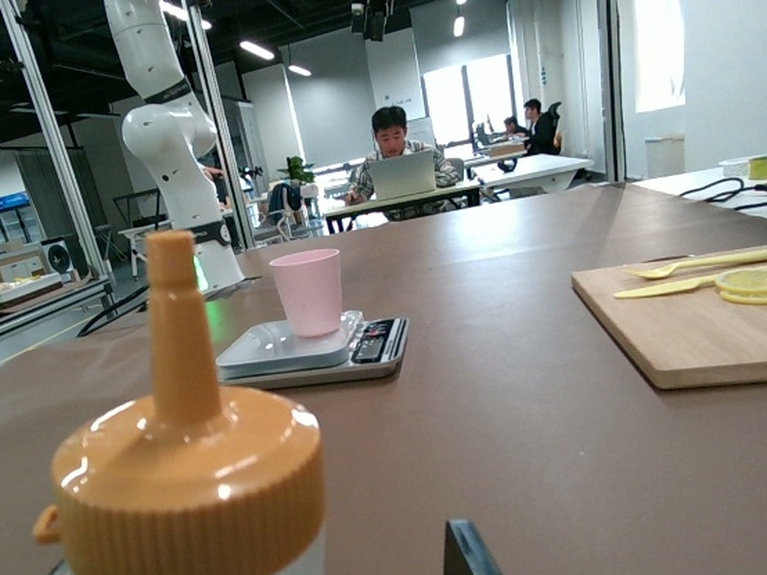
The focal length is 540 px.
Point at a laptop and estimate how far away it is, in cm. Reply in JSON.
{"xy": [409, 173], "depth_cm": 270.8}
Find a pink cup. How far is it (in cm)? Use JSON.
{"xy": [306, 276], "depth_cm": 54.7}
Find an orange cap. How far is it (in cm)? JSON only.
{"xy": [190, 488], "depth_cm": 8.6}
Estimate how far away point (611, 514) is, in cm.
28.6
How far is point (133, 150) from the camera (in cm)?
104.1
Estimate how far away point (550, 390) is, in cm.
43.5
